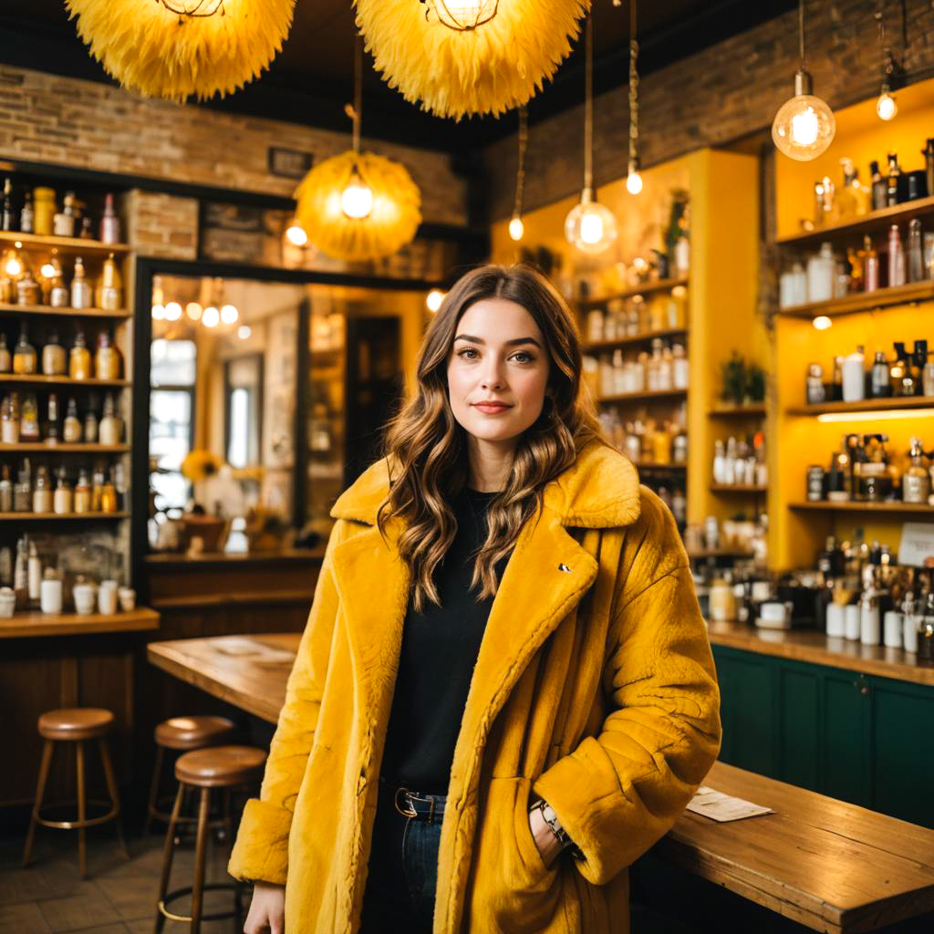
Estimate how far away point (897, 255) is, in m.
4.70
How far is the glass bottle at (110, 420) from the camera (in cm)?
589.1
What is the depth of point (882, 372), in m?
4.82
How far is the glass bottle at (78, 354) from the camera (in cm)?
578.9
